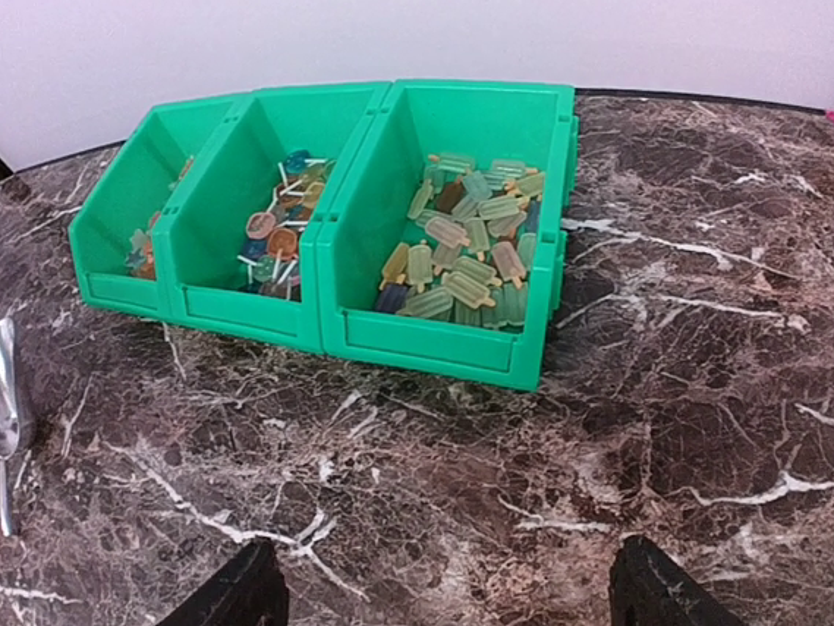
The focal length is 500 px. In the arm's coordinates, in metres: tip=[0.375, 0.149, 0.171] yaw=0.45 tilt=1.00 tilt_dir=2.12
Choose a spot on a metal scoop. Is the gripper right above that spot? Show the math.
Metal scoop: pixel (18, 439)
Going straight down, the gripper lands at: (498, 576)
Error right in the image ≈ -0.368 m
Error up in the image ≈ 0.058 m
Image right, in the arm's axes = (cos(yaw), sin(yaw)) = (cos(0.45), sin(0.45)) = (0.900, 0.435)
Image up, in the arm's axes = (-sin(yaw), cos(yaw)) = (-0.435, 0.900)
Move = error right × image right + error up × image up = -0.368 × (0.900, 0.435) + 0.058 × (-0.435, 0.900) = (-0.356, -0.108) m
Target = tip + move = (0.375, 0.149) + (-0.356, -0.108) = (0.019, 0.041) m
Distance to move = √((-0.356)² + (-0.108)²) = 0.372 m
Lined up (within 0.02 m)? 0.372 ≥ 0.02, so no
